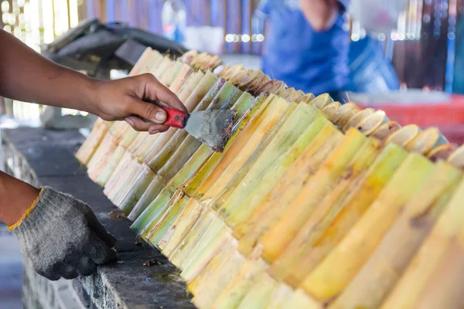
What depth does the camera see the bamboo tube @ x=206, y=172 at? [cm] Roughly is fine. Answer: 154 cm
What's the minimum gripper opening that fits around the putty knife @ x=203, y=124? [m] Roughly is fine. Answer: 0.06 m
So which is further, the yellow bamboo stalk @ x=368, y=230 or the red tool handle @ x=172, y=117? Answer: The red tool handle
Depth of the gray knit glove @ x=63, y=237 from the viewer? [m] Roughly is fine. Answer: 1.53 m
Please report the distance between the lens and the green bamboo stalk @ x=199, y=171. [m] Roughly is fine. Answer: 1.56 m
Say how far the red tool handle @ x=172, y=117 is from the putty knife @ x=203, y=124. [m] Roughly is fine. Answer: 0.08 m
